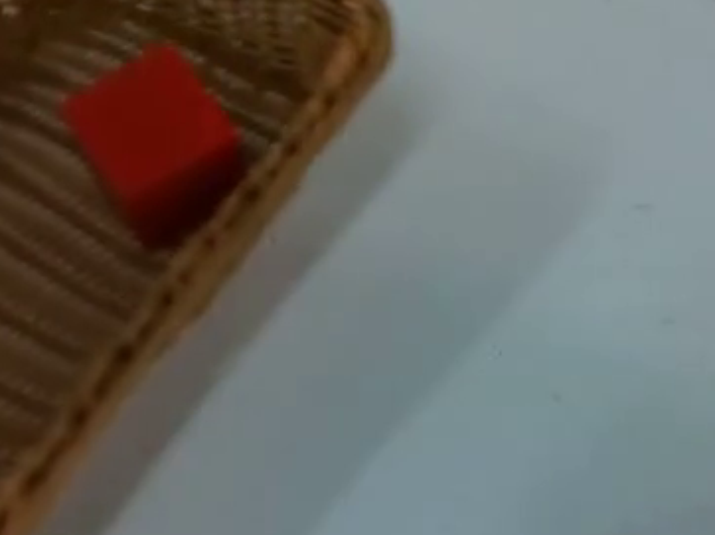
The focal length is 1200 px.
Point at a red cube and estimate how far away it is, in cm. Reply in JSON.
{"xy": [160, 145], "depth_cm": 49.0}
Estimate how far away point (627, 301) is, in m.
0.54
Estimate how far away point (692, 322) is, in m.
0.53
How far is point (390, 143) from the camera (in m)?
0.59
